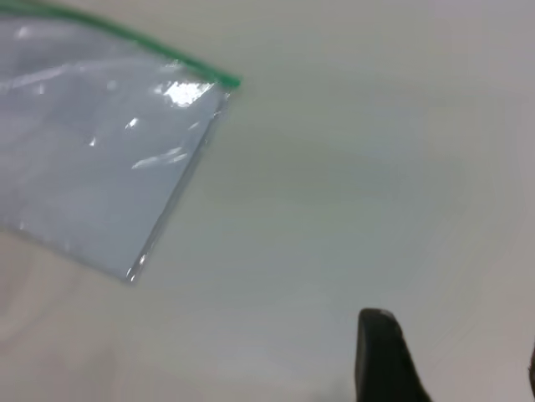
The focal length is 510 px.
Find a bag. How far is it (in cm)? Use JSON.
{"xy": [92, 167], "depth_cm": 47.0}
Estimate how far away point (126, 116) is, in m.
0.49
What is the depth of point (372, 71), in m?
0.50
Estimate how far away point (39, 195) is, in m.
0.46
